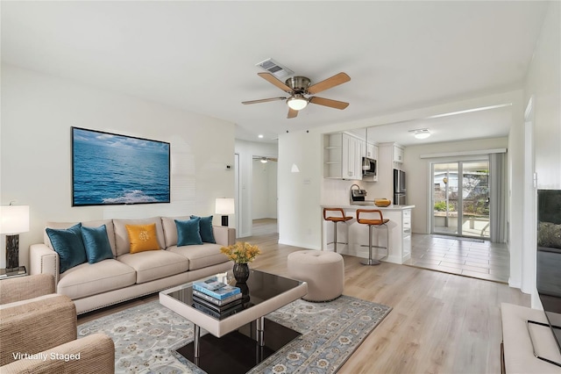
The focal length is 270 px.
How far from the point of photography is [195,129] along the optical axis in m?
4.75

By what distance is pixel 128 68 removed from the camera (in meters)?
3.03

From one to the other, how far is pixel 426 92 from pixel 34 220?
511 cm

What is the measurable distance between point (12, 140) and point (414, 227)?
866 cm

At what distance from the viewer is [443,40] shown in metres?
2.45

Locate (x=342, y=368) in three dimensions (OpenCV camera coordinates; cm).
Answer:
(45, 131, 195)

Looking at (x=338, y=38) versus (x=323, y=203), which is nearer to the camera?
(x=338, y=38)

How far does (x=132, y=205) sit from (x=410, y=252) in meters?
4.93

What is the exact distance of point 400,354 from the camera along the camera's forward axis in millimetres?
2121

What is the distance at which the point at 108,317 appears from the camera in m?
2.69

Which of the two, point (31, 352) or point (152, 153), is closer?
point (31, 352)

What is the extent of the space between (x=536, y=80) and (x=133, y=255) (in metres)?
4.64

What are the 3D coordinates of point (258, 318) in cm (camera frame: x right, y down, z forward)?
(-17, 98, 202)

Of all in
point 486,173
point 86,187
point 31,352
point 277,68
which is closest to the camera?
point 31,352

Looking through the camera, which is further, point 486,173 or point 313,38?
point 486,173

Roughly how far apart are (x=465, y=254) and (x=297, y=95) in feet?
15.8

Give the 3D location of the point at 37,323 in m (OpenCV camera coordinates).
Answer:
(-1.34, 0.75, 1.49)

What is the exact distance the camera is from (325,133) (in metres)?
5.80

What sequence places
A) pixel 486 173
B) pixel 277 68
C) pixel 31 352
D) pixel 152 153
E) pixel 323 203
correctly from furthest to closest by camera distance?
pixel 486 173, pixel 323 203, pixel 152 153, pixel 277 68, pixel 31 352

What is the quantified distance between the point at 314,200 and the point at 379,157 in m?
3.04

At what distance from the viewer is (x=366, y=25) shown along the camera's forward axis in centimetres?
224

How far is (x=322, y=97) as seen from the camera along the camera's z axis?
12.7ft

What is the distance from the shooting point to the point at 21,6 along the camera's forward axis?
6.71 ft
